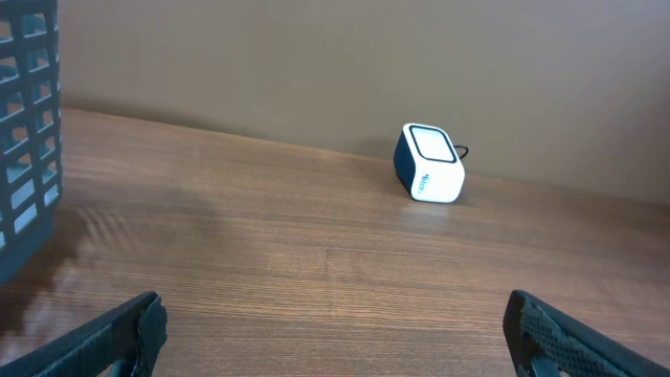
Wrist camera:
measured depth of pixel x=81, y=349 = 6.5 cm.
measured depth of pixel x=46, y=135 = 26.1 cm.
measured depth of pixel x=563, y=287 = 43.0 cm.
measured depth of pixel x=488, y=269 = 42.6 cm.
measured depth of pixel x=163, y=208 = 38.6 cm.
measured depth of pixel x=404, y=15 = 54.7 cm.
